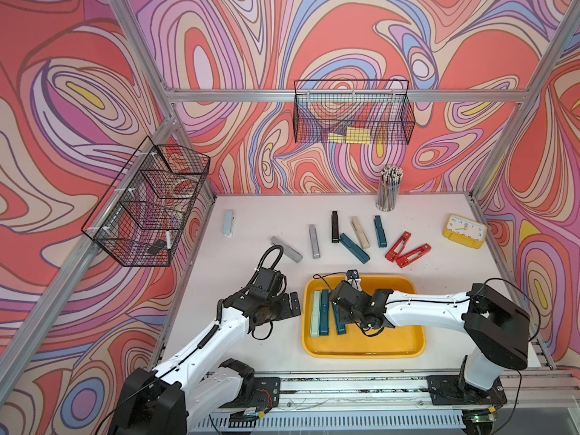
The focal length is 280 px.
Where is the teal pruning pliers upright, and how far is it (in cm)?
(382, 241), 103.6 cm
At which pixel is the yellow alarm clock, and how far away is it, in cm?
(459, 229), 108.0 cm
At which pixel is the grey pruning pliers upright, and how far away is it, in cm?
(313, 238), 105.1 cm
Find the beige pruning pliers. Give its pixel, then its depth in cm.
(364, 241), 103.6 cm
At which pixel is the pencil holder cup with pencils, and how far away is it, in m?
(388, 196), 1.112 m
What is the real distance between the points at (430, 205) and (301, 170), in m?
0.58
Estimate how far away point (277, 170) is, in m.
1.18
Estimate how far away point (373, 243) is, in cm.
107.6
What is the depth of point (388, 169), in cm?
106.2
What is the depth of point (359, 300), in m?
0.67
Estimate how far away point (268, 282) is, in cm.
66.1
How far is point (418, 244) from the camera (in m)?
1.06
